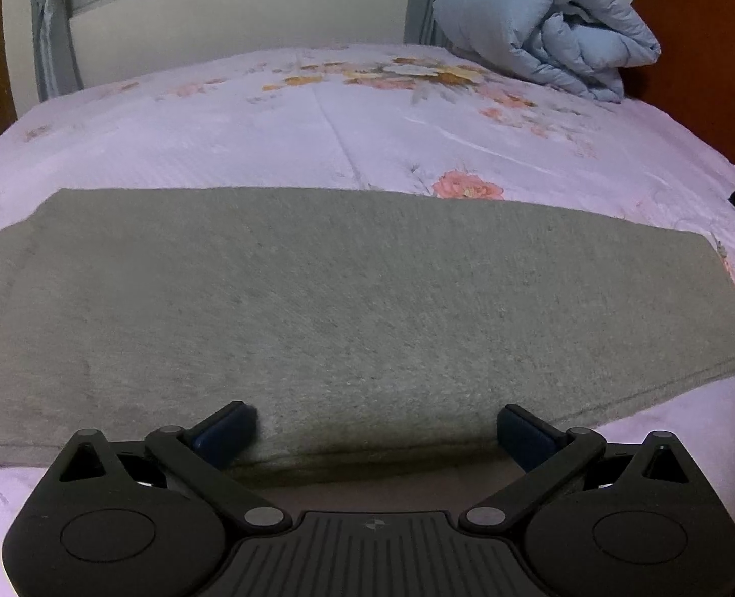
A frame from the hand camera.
Depth check: which is nearer the camera, the spot at pixel 279,466 or the spot at pixel 506,100?
the spot at pixel 279,466
need distance the spot at pixel 597,190 to the spot at pixel 385,278
Measure in inches.
around 10.3 inches
Could you estimate how far the spot at pixel 303,166 is from the camera, in inches?
around 11.8 inches
Estimate how far from the lens the spot at pixel 385,278 is. Measure in inches.
around 8.0 inches
Which is further into the scene, the spot at pixel 491,17 or the spot at pixel 597,190?
the spot at pixel 491,17
Guess how far the spot at pixel 379,229 is from the lens. Measure in inches.
around 9.2 inches
